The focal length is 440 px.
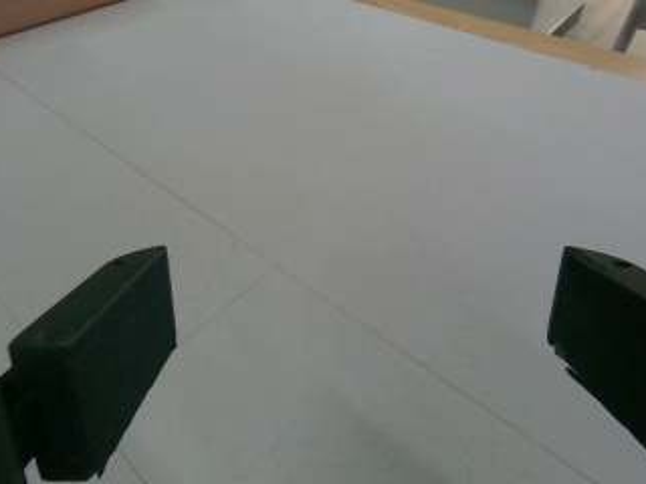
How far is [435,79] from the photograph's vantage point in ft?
1.06

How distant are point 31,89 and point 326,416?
319mm

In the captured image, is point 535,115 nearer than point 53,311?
No

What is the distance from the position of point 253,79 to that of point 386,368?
24.4cm

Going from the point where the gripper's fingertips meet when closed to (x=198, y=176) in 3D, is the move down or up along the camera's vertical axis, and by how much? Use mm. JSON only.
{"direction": "up", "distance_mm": 43}

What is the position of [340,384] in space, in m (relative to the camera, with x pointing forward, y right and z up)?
(0.161, 0.006, -0.052)

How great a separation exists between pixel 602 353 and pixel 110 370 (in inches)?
3.42

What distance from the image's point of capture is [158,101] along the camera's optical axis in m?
0.30

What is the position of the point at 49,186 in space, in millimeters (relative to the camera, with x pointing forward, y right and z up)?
(241, -151, 31)

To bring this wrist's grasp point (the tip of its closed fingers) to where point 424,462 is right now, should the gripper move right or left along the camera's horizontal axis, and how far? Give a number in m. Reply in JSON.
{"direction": "right", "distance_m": 0.025}

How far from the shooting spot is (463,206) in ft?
0.75

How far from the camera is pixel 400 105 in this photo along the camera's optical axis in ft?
0.98

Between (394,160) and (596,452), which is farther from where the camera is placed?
(394,160)

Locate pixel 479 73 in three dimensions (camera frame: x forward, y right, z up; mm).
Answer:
(330, 118, 127)

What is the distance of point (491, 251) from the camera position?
20.6 cm

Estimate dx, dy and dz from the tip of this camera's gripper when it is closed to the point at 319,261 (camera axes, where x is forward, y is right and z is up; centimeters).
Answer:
(9.0, -0.9, -0.3)

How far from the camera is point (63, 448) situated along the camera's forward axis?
6.4 centimetres

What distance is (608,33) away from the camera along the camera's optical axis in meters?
1.96

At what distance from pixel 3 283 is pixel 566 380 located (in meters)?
0.24

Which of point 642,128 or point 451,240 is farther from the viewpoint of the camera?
point 642,128

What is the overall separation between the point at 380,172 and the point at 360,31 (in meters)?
0.20

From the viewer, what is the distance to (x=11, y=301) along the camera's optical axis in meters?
0.19

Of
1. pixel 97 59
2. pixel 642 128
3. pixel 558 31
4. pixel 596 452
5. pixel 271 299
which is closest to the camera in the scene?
pixel 596 452

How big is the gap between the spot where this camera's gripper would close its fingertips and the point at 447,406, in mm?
76

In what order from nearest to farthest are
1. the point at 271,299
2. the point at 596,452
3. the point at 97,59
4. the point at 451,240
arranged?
the point at 596,452 → the point at 271,299 → the point at 451,240 → the point at 97,59

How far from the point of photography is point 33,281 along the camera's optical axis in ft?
0.64
